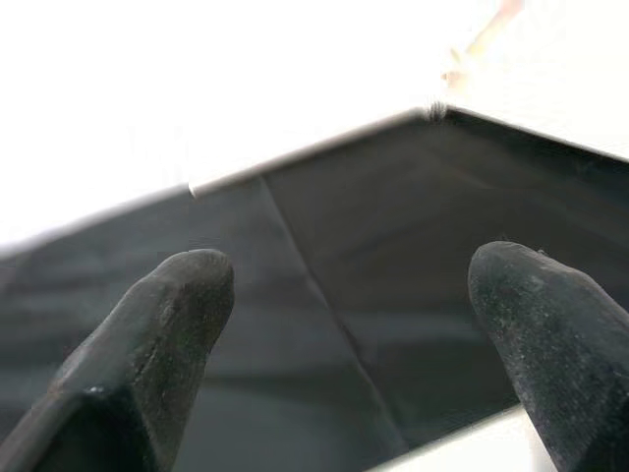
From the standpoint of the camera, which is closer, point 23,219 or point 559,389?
point 559,389

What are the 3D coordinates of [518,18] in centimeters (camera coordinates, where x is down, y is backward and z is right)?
(-21.6, -39.5, 19.6)

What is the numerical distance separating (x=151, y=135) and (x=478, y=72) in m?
0.45

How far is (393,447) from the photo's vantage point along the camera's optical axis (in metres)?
0.20

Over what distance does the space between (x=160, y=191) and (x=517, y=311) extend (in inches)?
23.83

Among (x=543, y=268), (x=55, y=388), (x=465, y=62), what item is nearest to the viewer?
(x=55, y=388)

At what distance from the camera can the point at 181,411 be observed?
72 mm

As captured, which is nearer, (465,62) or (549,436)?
(549,436)

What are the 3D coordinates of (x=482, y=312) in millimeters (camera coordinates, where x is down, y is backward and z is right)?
(18, -93, 38)

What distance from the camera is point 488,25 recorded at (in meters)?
0.43

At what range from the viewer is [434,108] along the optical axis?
58.3cm

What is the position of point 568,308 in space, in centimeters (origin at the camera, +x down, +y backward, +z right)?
(1.2, -6.6, 4.1)

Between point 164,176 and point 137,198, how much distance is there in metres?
0.05

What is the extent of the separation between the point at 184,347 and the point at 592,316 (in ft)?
0.22

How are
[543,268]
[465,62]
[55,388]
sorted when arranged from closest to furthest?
1. [55,388]
2. [543,268]
3. [465,62]

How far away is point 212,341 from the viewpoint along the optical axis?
9.0 centimetres

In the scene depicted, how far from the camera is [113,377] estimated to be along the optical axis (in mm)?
55

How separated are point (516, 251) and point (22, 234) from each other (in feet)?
2.24

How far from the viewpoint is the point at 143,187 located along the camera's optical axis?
0.60m

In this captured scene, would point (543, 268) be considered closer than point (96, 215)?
Yes

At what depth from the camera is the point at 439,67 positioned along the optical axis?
54.7 centimetres

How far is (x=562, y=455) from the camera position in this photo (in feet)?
0.23

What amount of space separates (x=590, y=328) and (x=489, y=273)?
0.090 ft
